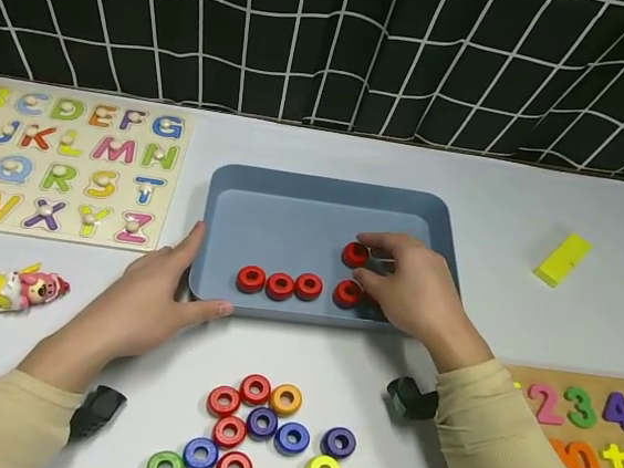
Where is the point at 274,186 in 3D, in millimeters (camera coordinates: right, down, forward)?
(-44, -62, 605)

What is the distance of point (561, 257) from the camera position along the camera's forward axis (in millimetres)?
625

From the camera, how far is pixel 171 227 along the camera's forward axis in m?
0.558

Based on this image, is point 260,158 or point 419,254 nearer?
point 419,254

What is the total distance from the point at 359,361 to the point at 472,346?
0.430ft

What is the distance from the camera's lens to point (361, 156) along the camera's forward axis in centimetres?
65.5

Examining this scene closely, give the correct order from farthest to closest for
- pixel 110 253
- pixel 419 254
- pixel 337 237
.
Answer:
pixel 337 237
pixel 110 253
pixel 419 254

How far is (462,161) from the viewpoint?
26.92 inches

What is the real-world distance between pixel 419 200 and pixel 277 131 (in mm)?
206

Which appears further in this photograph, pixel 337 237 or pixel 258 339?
pixel 337 237

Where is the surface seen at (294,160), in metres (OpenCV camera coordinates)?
(-0.021, -0.098, 0.625)

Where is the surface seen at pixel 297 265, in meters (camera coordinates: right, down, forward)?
(-0.016, 0.037, 0.557)

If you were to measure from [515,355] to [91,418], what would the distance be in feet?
1.353

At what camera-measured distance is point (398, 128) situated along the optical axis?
69.0cm

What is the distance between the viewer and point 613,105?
65.1cm

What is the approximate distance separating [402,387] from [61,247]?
0.356 metres

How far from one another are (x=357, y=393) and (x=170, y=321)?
7.49 inches

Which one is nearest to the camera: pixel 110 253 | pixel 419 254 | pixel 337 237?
pixel 419 254

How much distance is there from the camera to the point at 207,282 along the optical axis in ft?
1.733

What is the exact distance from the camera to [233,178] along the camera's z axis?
0.599 meters

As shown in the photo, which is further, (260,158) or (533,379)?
(260,158)

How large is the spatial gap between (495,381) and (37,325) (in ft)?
1.294

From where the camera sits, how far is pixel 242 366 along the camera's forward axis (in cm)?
48.8
